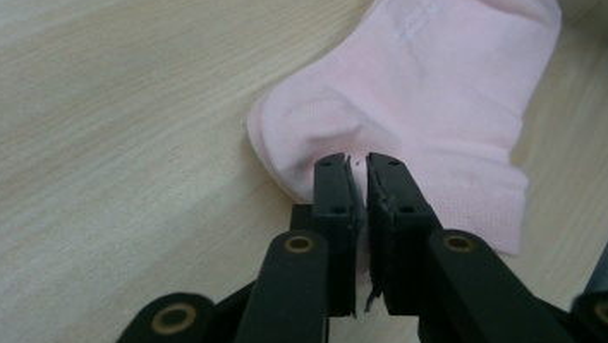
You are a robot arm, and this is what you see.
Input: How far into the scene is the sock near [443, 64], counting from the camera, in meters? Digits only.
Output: 0.156
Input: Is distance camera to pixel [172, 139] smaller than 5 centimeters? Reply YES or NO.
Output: NO
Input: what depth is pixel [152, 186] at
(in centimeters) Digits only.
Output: 11.2
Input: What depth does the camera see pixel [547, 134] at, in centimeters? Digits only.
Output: 16.3
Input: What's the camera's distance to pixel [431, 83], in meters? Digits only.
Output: 0.147
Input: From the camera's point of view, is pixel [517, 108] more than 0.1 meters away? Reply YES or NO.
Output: YES
